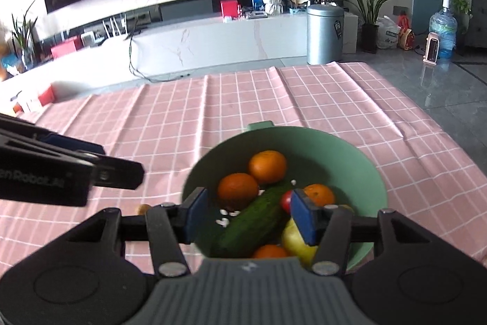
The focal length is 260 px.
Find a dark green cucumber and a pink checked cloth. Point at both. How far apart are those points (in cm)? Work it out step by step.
Dark green cucumber: at (250, 231), depth ≈ 22.5 cm
Pink checked cloth: at (163, 125), depth ≈ 48.1 cm
Gap across the image ≈ 19.5 cm
Depth gap = 48.1 − 22.5 = 25.6 cm
Total distance = √(gap across the image² + depth gap²) = √(19.5² + 25.6²) = 32.2 cm
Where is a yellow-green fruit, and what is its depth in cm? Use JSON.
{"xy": [293, 243], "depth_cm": 21.7}
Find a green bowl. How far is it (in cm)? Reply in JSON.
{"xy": [318, 157], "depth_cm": 30.4}
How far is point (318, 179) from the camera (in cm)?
31.2
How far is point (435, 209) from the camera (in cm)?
26.8
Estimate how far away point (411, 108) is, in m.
0.46
